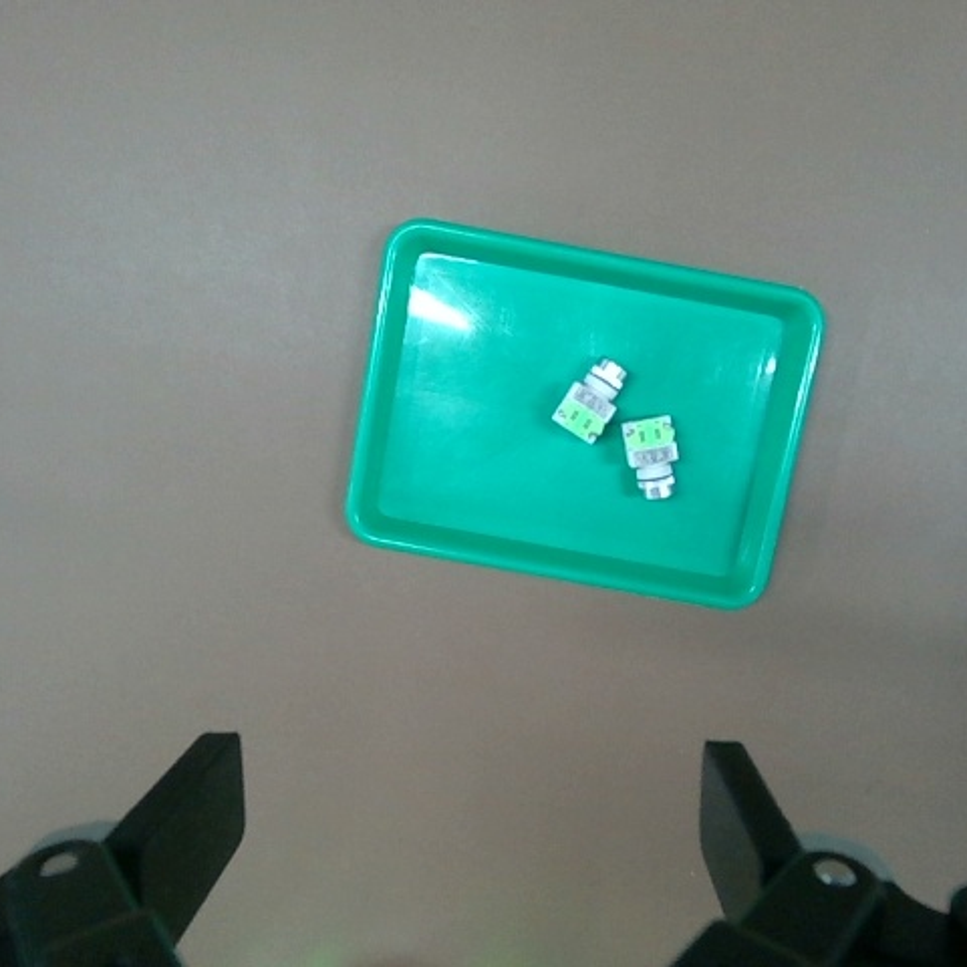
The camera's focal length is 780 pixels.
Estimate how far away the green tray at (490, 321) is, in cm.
60.4
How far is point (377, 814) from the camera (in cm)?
67.6
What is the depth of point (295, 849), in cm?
68.2
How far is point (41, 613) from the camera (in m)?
0.651
